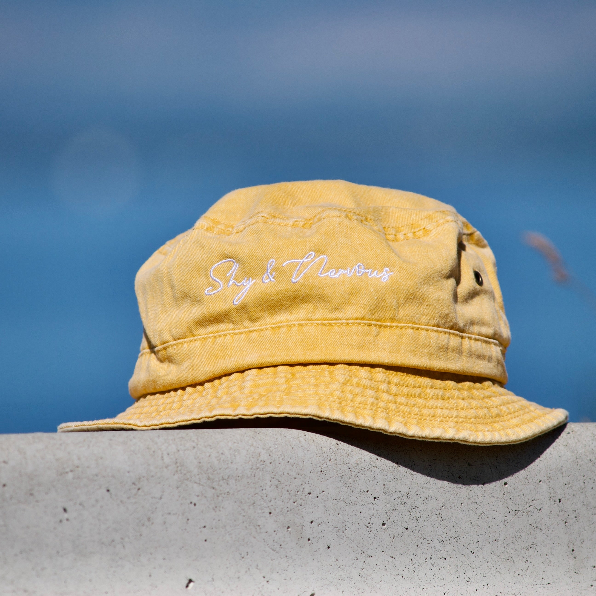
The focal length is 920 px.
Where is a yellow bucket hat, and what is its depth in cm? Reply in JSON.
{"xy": [326, 320], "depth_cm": 52.6}
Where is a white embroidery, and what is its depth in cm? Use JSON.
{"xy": [296, 274], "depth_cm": 53.1}
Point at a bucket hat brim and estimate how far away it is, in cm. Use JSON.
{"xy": [348, 403], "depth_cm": 48.8}
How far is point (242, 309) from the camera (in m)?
0.535
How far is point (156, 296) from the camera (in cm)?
57.6
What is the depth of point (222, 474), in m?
0.445
